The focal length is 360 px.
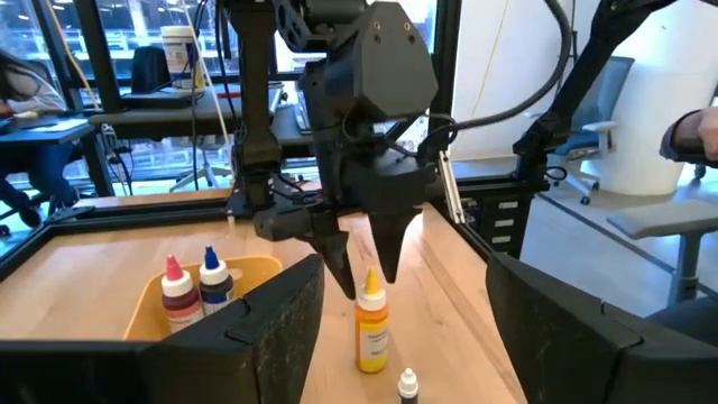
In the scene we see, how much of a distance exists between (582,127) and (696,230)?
8.281 feet

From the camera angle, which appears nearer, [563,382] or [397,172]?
[563,382]

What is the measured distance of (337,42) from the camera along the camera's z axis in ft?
0.950

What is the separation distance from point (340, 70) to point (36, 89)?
89.26 inches

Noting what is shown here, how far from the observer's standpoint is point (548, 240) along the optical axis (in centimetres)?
238.0

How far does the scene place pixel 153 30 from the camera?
260.7cm

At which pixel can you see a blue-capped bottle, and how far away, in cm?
(213, 279), 37.6 cm

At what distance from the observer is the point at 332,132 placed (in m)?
0.304

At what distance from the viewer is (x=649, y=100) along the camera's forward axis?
108.49 inches

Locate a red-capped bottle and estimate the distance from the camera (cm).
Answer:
(174,288), 35.1 cm

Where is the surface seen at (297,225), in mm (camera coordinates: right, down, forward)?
(-54, 16, 305)

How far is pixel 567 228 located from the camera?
8.390 feet

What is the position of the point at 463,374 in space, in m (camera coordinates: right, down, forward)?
(0.110, 0.183, 0.390)

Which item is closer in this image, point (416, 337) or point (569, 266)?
point (416, 337)

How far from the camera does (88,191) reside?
2.401 meters

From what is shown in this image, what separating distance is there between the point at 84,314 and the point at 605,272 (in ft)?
7.770

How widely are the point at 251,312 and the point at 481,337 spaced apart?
0.428 meters

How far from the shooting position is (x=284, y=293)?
0.079 meters

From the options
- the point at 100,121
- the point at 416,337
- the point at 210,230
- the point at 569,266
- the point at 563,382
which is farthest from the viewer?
the point at 569,266
